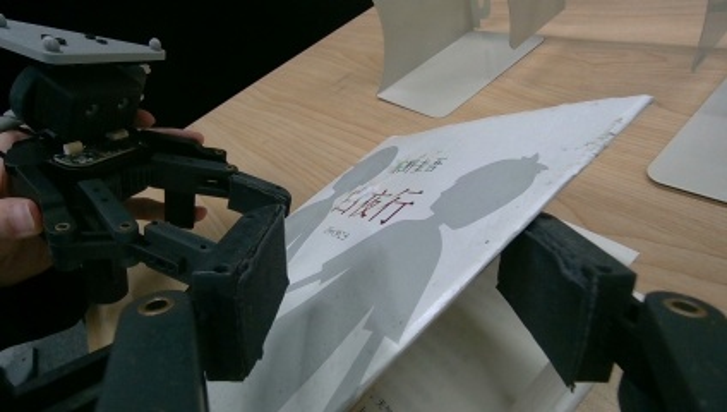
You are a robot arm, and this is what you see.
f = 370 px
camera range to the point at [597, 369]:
6.7 cm.
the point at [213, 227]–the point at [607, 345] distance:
29.1 cm.
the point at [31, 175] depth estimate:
17.3 cm.
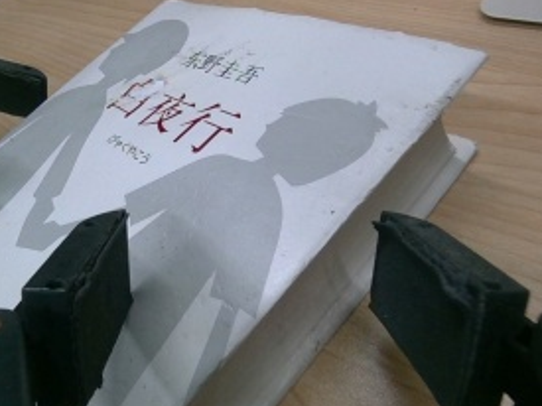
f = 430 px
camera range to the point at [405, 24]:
20.4 cm.
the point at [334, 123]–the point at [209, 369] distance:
7.3 cm.
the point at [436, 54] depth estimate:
12.6 cm.
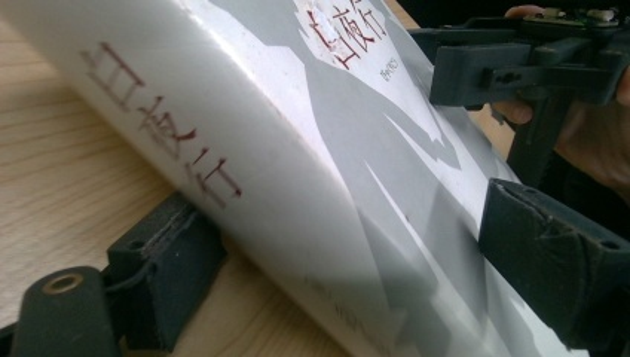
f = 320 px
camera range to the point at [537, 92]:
14.6 cm.
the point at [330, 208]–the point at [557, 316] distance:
5.1 cm.
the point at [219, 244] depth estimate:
8.7 cm.
